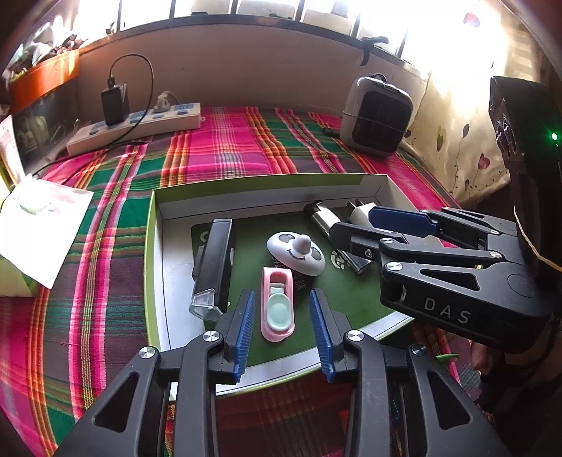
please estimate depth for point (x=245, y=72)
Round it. 37 centimetres
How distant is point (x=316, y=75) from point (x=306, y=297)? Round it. 49 centimetres
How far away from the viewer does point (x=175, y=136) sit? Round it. 27 centimetres
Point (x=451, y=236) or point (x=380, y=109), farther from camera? point (x=380, y=109)
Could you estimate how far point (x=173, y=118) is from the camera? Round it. 27 centimetres
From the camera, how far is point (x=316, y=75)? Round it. 39 centimetres
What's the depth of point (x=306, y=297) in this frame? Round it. 15 centimetres
